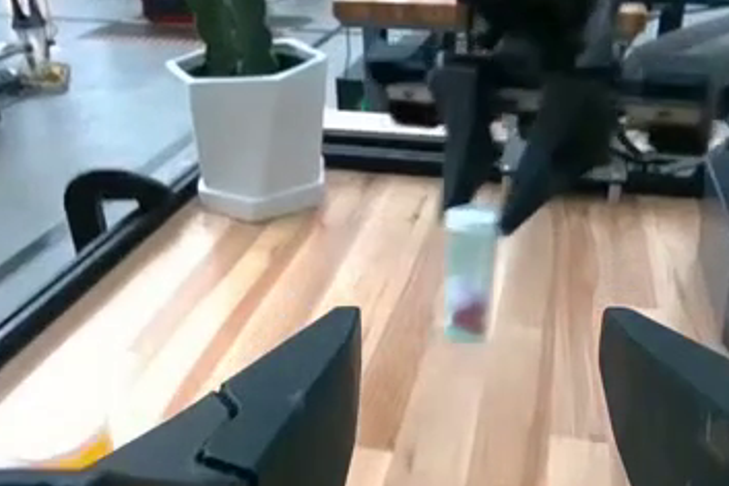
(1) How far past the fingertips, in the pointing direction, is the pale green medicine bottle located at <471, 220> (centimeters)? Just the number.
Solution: 20.2
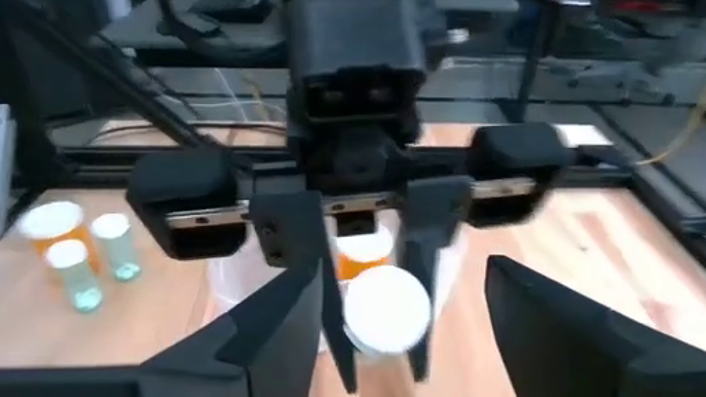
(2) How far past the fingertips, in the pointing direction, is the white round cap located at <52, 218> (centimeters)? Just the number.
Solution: 24.9
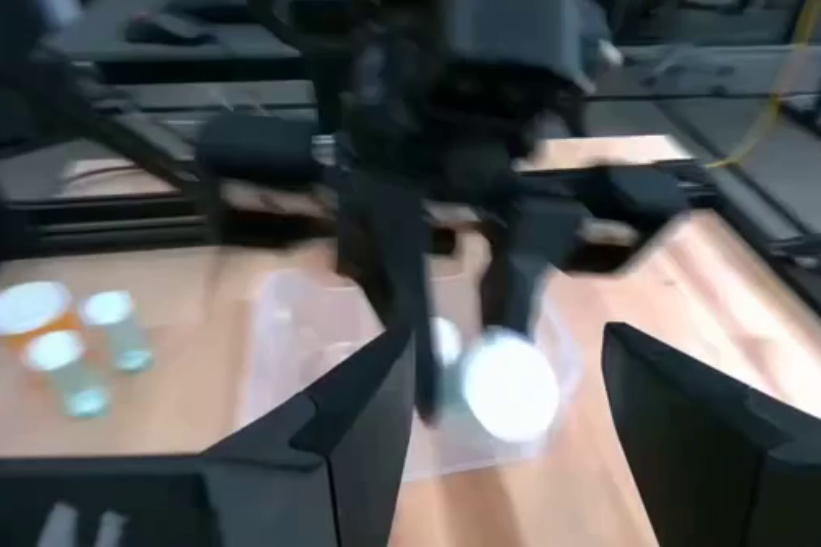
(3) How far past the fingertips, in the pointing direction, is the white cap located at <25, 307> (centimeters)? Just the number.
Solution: 21.4
